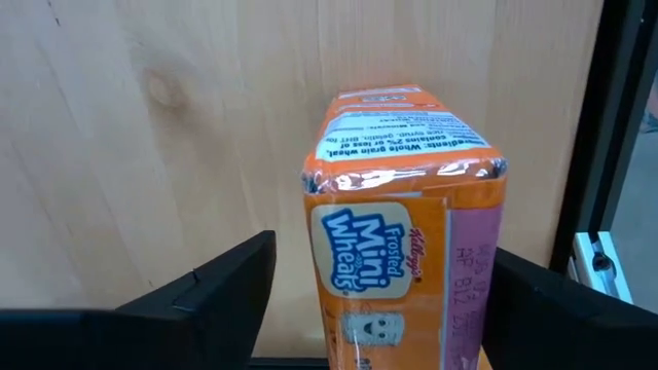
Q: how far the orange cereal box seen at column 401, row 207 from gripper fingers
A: 1.9 in
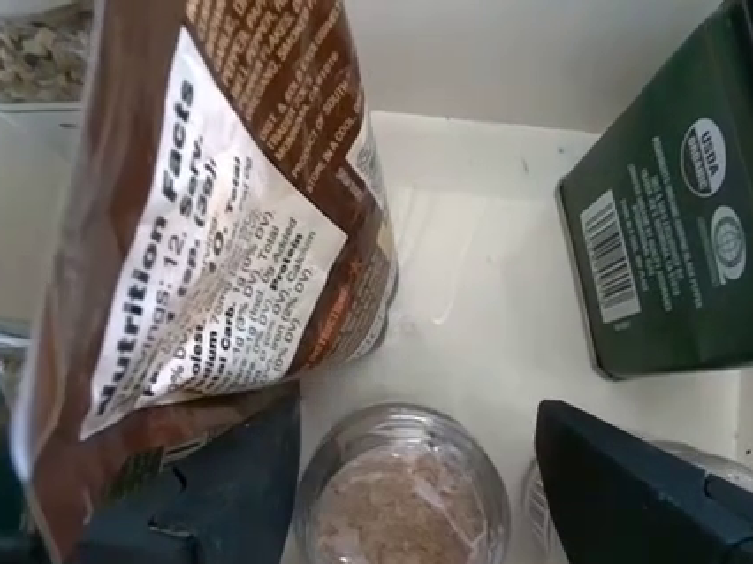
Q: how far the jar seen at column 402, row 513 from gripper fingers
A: 0.8 in
